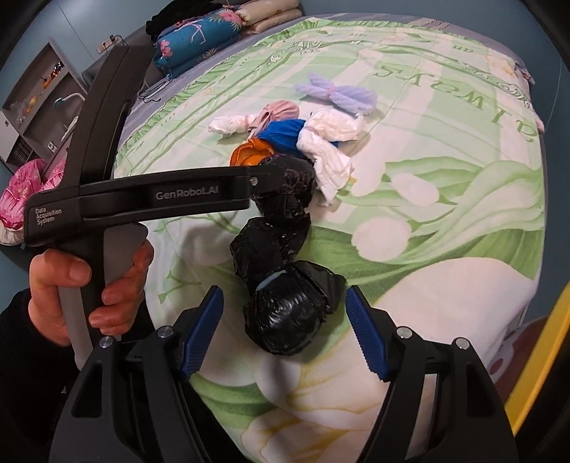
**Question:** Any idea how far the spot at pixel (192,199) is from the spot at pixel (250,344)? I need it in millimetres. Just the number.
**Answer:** 131

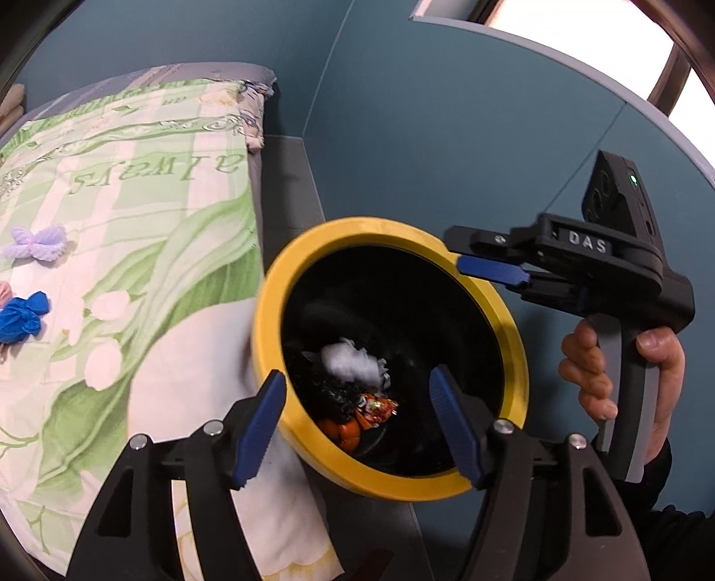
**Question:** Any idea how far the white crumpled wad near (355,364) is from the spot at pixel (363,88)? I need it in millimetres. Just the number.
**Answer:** 921

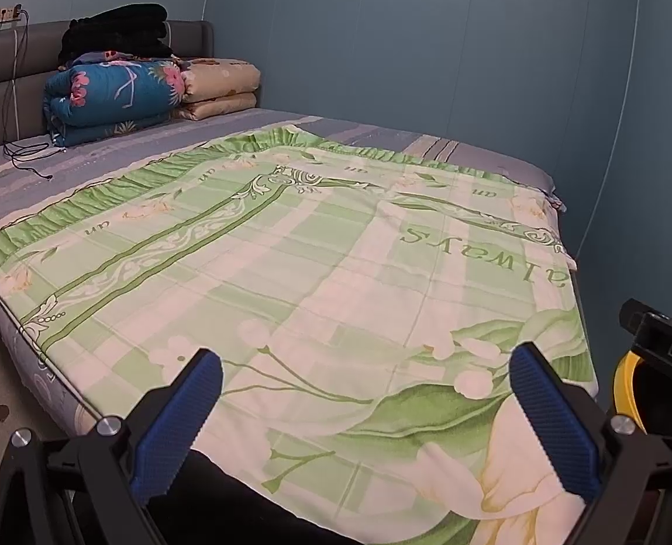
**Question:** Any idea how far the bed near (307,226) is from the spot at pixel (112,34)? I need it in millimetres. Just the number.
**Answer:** 1404

